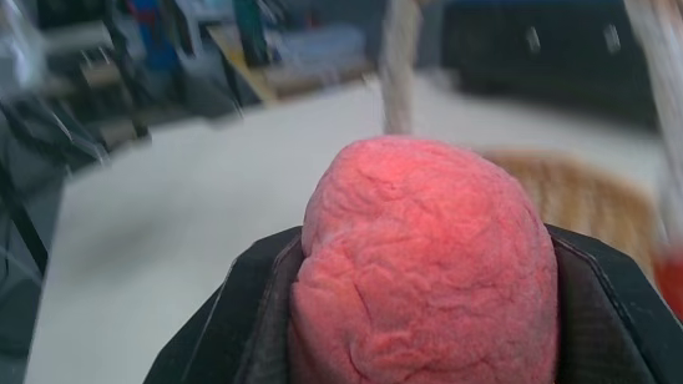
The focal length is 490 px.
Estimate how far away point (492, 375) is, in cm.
6.9
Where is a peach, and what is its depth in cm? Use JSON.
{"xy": [423, 296], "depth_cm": 6.8}
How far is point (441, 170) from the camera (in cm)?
8.3
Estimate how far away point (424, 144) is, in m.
0.092
